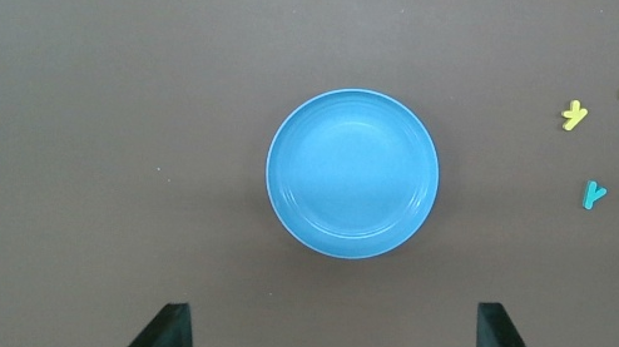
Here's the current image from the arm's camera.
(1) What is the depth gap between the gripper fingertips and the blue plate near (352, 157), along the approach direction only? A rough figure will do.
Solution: about 41 cm
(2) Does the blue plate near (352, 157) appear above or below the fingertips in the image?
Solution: above
